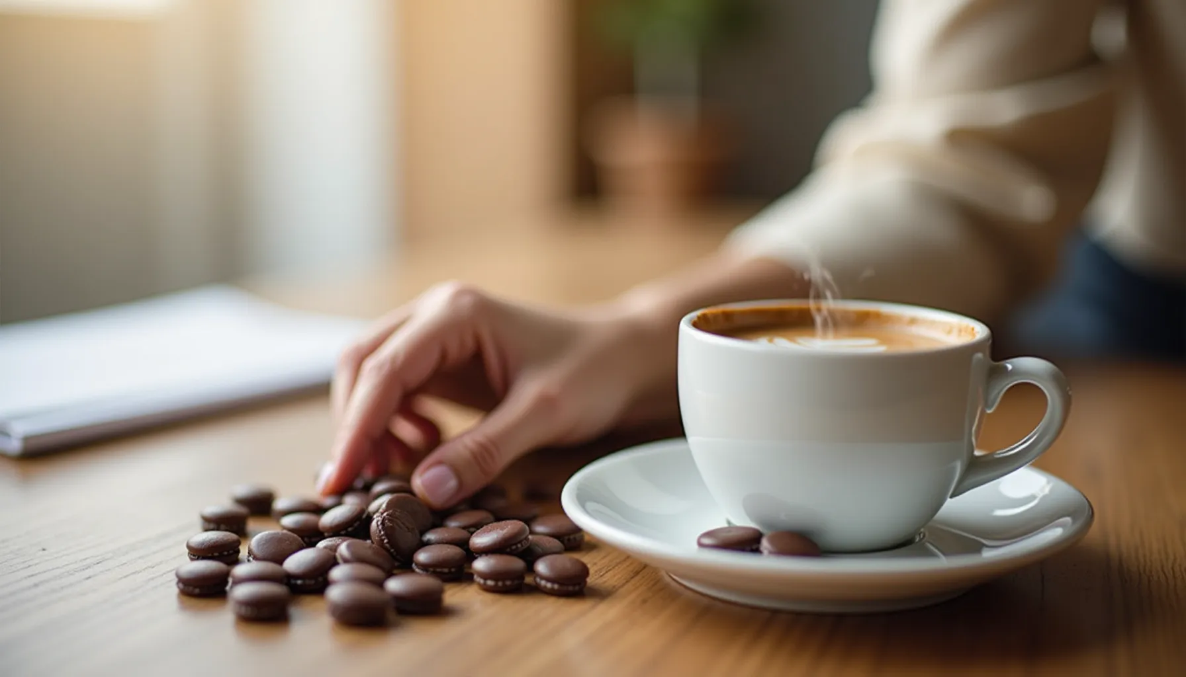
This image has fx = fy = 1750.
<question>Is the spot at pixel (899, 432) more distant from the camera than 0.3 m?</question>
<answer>yes</answer>
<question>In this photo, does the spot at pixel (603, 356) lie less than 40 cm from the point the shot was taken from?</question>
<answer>no</answer>
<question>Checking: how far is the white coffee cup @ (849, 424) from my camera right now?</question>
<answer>46.3 cm</answer>
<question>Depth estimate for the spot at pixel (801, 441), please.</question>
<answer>46.7 cm</answer>
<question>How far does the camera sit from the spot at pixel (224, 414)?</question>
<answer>68.2 cm</answer>
